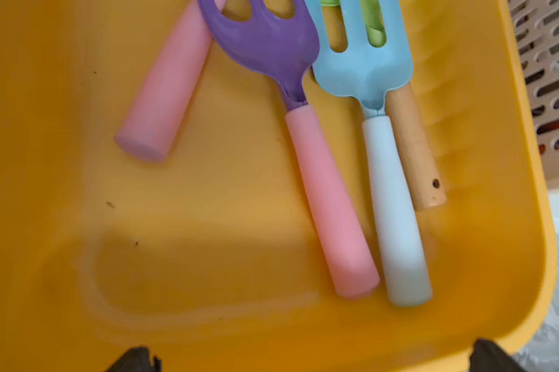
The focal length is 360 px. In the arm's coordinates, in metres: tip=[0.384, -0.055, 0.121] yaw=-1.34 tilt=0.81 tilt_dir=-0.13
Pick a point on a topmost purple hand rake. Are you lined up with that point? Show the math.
Topmost purple hand rake: pixel (278, 45)
Spot straight below the gripper: (242, 310)
Offset right in the picture ≈ 0.010 m
Offset up in the picture ≈ 0.134 m
Picture right, in the arm's axes = (cos(yaw), sin(yaw)) = (cos(-1.34), sin(-1.34)) = (0.229, -0.973)
Picture up, in the arm's axes = (-sin(yaw), cos(yaw)) = (0.973, 0.229)
Move = offset right × picture right + offset up × picture up = 0.010 × (0.229, -0.973) + 0.134 × (0.973, 0.229) = (0.133, 0.021) m
New position = tip + move = (0.384, -0.055) + (0.133, 0.021) = (0.517, -0.034) m
Length of the move = √(0.133² + 0.021²) = 0.135 m
Lined up (within 0.02 m)? 0.135 ≥ 0.02, so no
